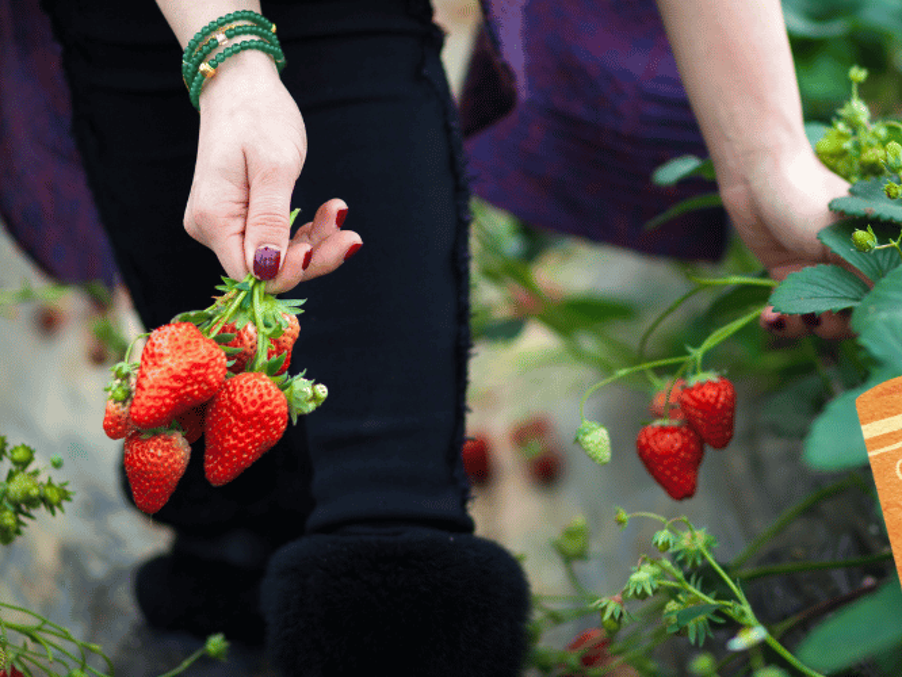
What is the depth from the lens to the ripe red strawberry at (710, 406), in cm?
161.6
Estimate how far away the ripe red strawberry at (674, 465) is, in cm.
162.7
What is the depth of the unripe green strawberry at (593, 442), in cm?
159.1
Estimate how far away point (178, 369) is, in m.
1.45
